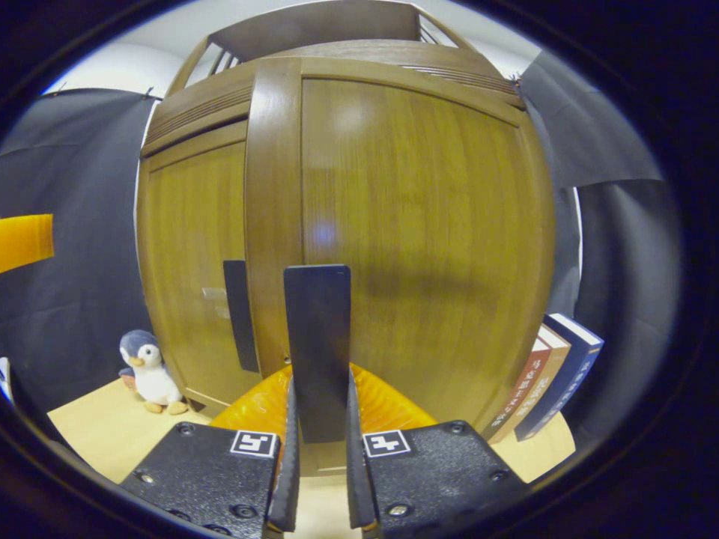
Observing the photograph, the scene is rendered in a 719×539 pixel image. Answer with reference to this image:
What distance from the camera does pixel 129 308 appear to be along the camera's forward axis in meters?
0.577

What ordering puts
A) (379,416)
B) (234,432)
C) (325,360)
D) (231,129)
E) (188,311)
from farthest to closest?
(188,311)
(231,129)
(325,360)
(379,416)
(234,432)

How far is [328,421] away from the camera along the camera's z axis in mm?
109

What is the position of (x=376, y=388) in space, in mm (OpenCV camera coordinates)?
(11, 67, 108)

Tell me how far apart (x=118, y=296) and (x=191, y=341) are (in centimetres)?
68.0

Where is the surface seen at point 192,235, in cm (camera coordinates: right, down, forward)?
(-20.7, -5.1, 24.7)

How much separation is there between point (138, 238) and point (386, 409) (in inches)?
15.92

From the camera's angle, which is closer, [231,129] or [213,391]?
[231,129]

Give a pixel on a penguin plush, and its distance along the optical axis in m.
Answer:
(147,373), 0.311 m

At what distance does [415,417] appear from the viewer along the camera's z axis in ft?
0.269

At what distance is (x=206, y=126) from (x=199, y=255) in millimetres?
202

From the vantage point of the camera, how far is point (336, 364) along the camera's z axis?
0.113 m

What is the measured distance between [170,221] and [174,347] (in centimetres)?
23.8

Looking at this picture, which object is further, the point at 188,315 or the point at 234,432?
the point at 188,315

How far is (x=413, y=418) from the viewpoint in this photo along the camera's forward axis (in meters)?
0.082

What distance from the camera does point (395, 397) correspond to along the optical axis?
0.324ft

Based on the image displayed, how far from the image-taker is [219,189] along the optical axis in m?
0.231

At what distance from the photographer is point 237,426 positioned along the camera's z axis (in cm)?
6.6
